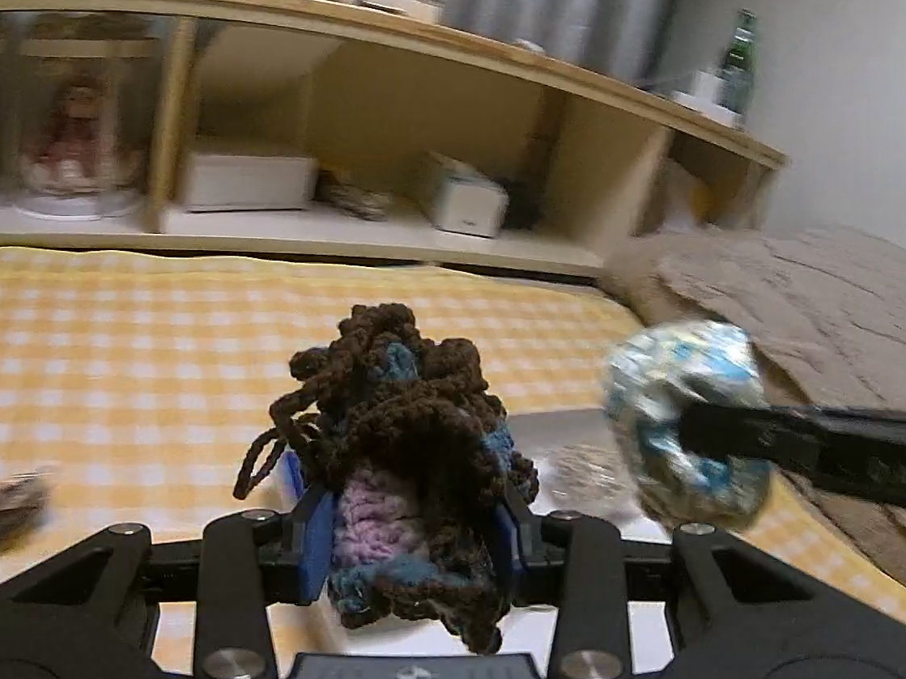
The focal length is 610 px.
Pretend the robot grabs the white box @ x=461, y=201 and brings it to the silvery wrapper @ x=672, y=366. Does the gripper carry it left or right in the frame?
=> right
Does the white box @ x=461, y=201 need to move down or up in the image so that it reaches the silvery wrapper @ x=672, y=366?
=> down
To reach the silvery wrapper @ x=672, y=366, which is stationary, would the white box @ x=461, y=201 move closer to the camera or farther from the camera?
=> closer
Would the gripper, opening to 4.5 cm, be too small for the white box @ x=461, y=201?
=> yes
